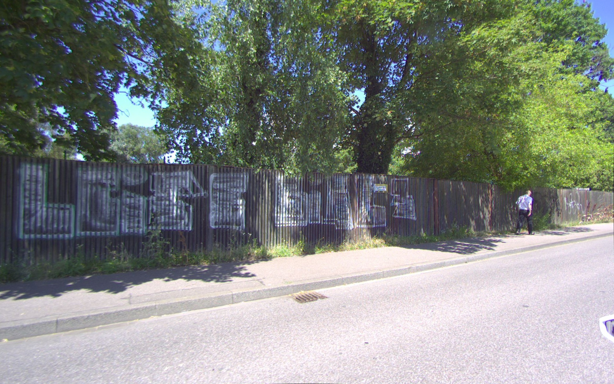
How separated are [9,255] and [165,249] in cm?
243

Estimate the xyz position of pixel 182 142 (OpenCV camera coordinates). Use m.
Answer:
(-3.18, -1.23, 7.86)

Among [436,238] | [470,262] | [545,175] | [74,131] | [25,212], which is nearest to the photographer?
[25,212]

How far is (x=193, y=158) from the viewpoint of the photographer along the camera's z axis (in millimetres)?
8110

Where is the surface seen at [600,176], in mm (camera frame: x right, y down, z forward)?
(31196, -1815, 33769)

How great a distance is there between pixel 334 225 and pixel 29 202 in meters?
6.45

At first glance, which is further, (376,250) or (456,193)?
(456,193)

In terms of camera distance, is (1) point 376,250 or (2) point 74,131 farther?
(1) point 376,250

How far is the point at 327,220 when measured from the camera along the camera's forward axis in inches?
340

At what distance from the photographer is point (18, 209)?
17.9ft

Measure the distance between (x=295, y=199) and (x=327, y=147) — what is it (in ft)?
4.98

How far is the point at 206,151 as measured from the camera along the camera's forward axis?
8187 mm

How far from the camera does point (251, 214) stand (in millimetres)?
7518

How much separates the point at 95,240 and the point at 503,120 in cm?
1075

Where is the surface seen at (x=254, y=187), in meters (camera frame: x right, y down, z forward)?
(-1.32, -0.15, 7.58)

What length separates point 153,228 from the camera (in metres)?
6.51

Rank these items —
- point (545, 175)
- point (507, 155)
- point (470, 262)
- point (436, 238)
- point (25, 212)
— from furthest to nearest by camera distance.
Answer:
point (545, 175) → point (507, 155) → point (436, 238) → point (470, 262) → point (25, 212)

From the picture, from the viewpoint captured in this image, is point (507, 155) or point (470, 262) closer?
point (470, 262)

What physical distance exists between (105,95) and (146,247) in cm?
287

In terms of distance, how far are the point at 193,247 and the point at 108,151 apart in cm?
319

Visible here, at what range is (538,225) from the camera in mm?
14940

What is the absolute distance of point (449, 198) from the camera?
11.9 m

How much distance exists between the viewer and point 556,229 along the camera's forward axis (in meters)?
14.0
